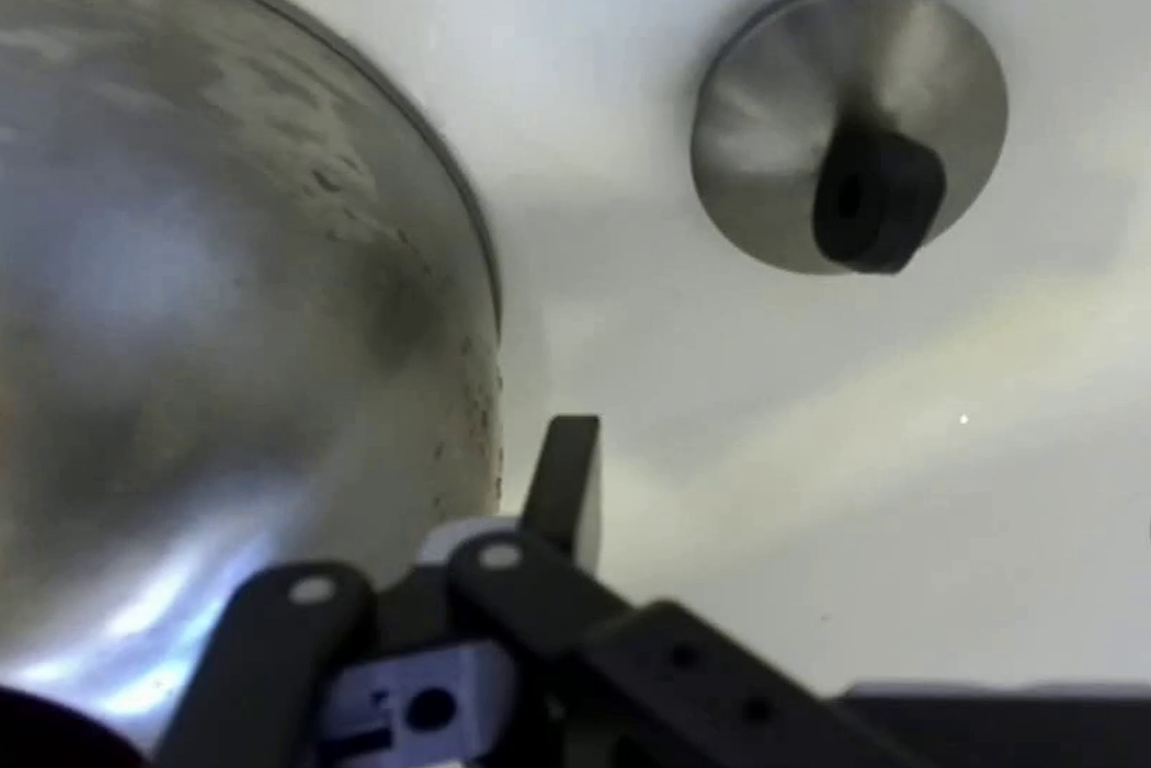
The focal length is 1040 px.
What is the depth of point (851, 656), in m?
0.377
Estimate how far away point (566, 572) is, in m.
0.113
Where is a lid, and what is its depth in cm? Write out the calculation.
Location: (777, 123)
Edges: (691, 125), (1006, 125)
Apparent size = 1006 - 691 = 315 px
True size: about 7.4 cm
Depth = focal length * true size / apparent size = 1040 * 7.4 / 315 = 24.4 cm
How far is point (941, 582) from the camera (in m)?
0.358
